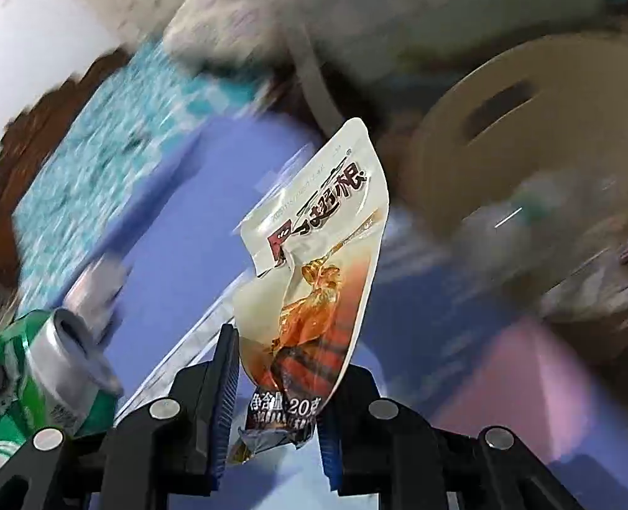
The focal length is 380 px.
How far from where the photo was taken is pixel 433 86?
1.527 ft

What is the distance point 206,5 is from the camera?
1.772 feet

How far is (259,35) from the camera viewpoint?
524mm

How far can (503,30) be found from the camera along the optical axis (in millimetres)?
319

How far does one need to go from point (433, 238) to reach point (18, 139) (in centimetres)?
242.8

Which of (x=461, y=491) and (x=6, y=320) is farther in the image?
(x=6, y=320)

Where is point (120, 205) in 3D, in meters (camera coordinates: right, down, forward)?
(-0.365, -0.095, 0.661)

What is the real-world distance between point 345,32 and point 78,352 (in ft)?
1.561

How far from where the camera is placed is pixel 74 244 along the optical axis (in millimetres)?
896

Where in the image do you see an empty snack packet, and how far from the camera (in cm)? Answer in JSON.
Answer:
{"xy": [316, 271], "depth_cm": 10.3}

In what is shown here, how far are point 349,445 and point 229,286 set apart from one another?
21.9cm

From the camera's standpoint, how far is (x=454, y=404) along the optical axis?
0.132 m

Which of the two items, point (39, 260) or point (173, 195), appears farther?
point (39, 260)

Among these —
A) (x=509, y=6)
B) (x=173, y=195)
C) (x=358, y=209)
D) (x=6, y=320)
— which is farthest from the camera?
(x=6, y=320)

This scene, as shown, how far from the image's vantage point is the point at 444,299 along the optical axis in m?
0.160

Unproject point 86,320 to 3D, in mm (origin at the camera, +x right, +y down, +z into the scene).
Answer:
(-246, 73, 361)

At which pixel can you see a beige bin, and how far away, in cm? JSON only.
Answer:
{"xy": [577, 147], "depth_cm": 23.0}

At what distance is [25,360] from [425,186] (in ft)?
0.851

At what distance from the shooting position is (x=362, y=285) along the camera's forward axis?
0.293 ft
